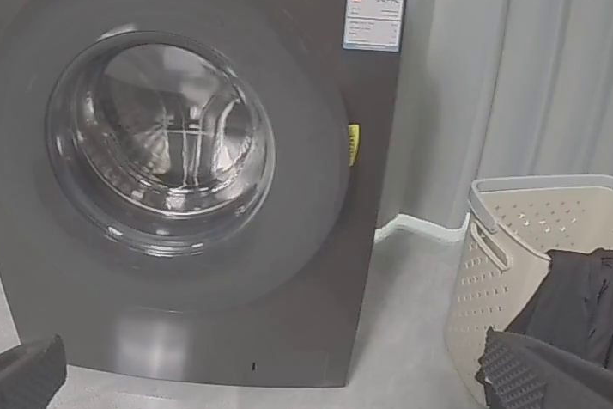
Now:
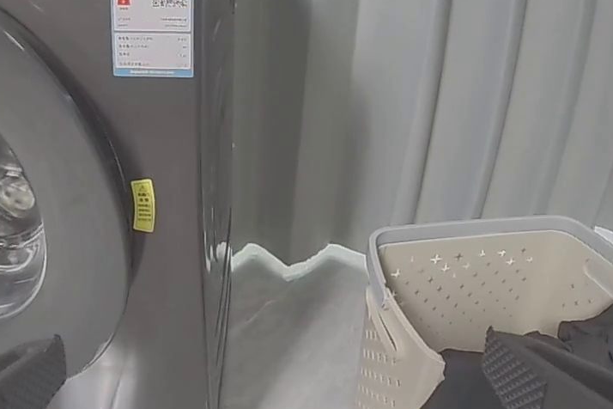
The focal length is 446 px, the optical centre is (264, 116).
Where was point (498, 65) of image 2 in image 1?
[548, 58]
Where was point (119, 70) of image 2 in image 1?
[348, 44]
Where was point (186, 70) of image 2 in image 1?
[394, 47]
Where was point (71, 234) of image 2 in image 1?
[300, 169]
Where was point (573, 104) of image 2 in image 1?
[607, 92]
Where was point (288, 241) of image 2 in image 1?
[380, 202]
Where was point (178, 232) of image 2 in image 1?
[370, 166]
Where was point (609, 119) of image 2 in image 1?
out of view
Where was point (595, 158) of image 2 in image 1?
out of view
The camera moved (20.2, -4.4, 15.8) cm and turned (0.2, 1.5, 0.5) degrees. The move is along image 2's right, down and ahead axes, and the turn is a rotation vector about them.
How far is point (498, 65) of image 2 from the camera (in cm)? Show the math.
Same point in image 1: (548, 58)
Lens distortion: too large to triangulate
Depth by eye ≈ 89.8 cm
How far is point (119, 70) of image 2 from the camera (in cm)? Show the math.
Same point in image 1: (348, 44)
Lens distortion: small
Corrected for the turn = (348, 44) rotated by (-0.2, -1.5, -0.5) degrees = (335, 45)
Disparity in x = 335 − 119 = 216 px
Pixels from centre = 335 − 264 = 71 px
Depth = (focal length × move right − pixels from centre × move ahead) / disparity = (446 × 20.2 − 71 × 15.8) / 216 = (9009.2 − 1121.8) / 216 = 7887.4 / 216 = 36.5 cm
